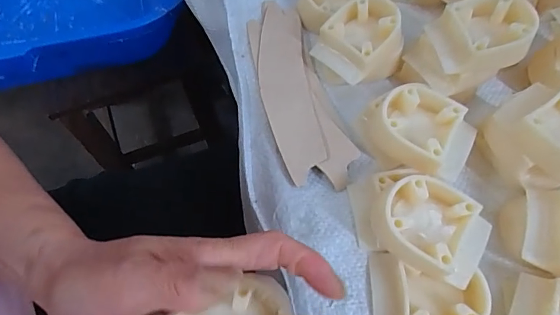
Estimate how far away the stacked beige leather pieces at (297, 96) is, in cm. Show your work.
Opposite edges: (263, 4), (345, 186)
Physical span ≈ 15.0 cm
Apparent span = sqrt((345 - 263)^2 + (186 - 4)^2) = 200 px
Focal length ≈ 420 px
Depth = focal length * physical span / apparent span = 420 * 15.0 / 200 = 31.5 cm
